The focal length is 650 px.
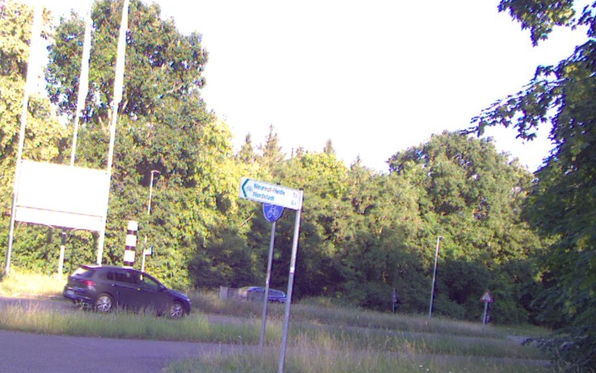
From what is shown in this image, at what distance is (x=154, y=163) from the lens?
4955 cm

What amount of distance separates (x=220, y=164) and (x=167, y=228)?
10.2m

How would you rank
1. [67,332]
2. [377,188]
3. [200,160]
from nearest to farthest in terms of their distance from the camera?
1. [67,332]
2. [200,160]
3. [377,188]

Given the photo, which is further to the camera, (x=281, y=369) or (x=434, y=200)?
(x=434, y=200)

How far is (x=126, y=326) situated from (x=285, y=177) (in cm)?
6089

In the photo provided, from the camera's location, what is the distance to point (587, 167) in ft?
32.3

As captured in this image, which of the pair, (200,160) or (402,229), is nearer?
(200,160)

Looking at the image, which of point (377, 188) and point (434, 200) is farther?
point (434, 200)

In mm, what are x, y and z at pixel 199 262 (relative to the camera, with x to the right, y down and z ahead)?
(-7556, 5532, 49717)

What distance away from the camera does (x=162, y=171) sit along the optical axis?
164 feet

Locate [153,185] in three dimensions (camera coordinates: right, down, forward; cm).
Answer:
(-1221, -21, 5459)

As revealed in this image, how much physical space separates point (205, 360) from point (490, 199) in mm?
69417

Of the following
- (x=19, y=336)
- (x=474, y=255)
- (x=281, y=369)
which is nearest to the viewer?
(x=281, y=369)

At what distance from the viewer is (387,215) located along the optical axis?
65.8 metres

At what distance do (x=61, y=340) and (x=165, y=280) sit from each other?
125ft

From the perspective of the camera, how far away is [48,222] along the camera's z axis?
22.4 m

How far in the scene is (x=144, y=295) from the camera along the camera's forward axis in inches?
773

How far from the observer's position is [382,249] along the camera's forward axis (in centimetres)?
6481

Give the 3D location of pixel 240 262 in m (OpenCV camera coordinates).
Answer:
(-4.76, 5.94, 54.00)

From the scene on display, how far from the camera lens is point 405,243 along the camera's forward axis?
228ft

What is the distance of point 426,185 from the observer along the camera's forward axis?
7848 cm

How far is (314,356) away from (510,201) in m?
80.5

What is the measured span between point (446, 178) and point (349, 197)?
14834mm
